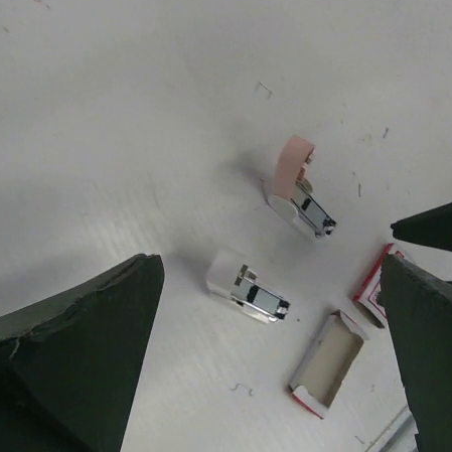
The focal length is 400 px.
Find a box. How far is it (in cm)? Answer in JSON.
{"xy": [315, 384], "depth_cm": 31.2}
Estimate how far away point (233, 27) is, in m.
0.31
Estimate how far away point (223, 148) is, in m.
0.29
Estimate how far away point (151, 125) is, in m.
0.27
